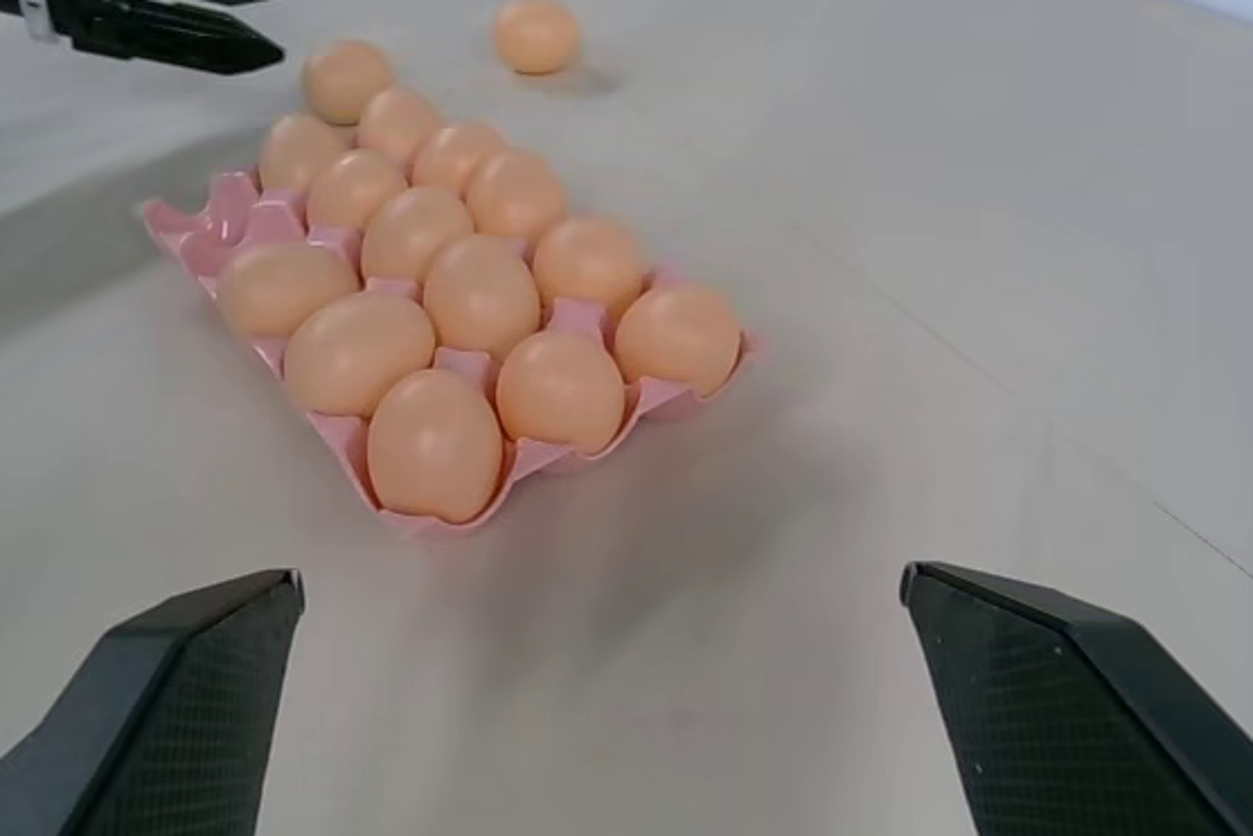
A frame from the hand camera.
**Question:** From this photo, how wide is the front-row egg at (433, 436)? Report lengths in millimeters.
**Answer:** 39 millimeters.

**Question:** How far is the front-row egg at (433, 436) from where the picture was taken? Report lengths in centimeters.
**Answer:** 25.6 centimeters.

